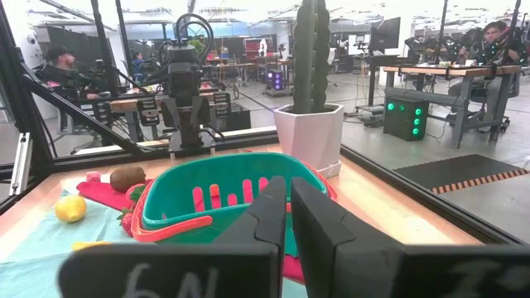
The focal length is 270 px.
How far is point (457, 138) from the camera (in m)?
2.734
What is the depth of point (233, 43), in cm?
461.4
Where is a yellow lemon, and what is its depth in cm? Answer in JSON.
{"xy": [70, 206], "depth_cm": 44.2}
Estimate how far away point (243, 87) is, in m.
4.645
